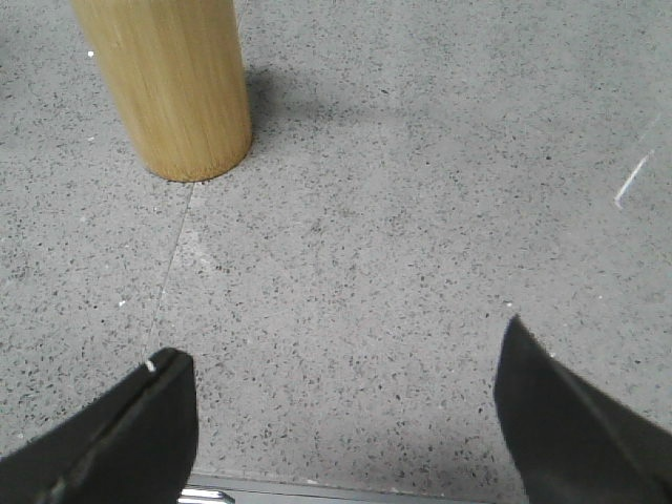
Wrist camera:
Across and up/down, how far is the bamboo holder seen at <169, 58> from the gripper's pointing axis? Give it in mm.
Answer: left: 87 mm / up: 64 mm
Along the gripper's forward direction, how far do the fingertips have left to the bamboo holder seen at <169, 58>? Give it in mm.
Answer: 179 mm
